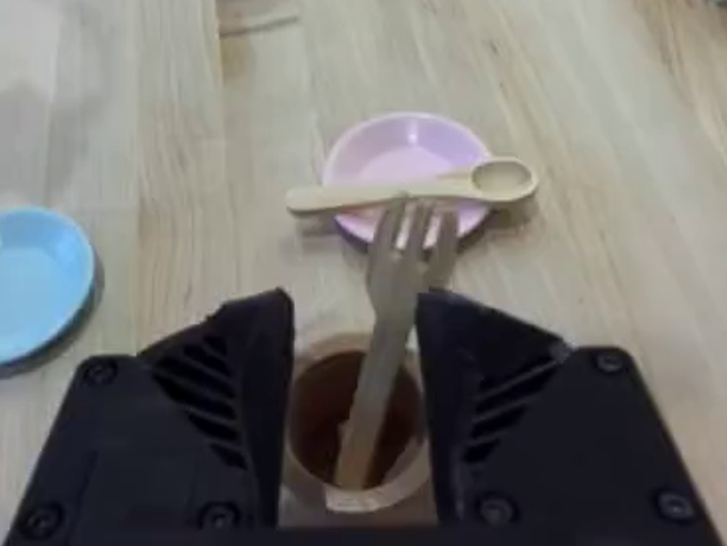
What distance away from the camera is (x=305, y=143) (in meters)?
0.356

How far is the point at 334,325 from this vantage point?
302 millimetres

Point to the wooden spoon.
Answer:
[413, 188]

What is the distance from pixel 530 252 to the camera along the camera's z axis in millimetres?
316

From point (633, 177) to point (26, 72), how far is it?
323 mm

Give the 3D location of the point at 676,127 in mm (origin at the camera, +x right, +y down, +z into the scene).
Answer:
(151, -70, 350)

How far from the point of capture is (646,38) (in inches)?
15.13

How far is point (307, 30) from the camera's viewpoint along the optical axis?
15.76 inches

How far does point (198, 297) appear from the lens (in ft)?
1.023

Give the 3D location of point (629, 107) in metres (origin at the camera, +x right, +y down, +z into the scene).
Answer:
(0.131, -0.082, 0.358)

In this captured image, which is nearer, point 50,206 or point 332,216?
point 332,216

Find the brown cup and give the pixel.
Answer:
(346,432)

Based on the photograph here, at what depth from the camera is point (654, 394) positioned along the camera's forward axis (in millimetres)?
280

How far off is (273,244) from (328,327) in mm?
50

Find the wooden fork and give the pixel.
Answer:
[390,317]

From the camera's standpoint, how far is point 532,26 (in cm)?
39.3

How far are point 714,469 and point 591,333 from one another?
0.214 feet

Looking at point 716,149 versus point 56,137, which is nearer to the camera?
point 716,149

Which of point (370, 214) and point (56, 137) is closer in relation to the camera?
point (370, 214)
